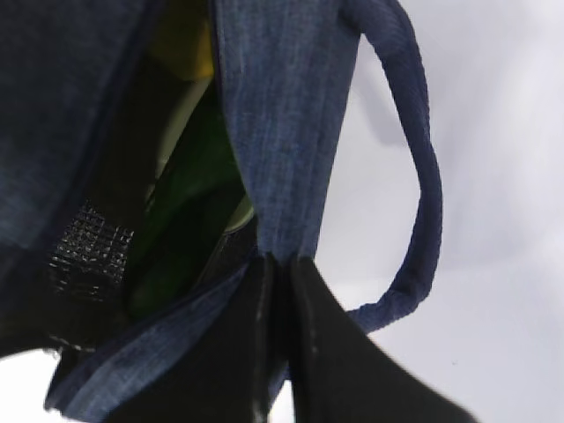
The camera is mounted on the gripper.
| d(the surface at (434, 100), the surface at (493, 152)) | 5.5 centimetres. |
| the surface at (493, 152) z-depth | 30.8 centimetres. |
| the surface at (477, 140) camera depth | 30.9 centimetres. |
| lens-to-surface at (434, 100) distance | 31.2 centimetres. |
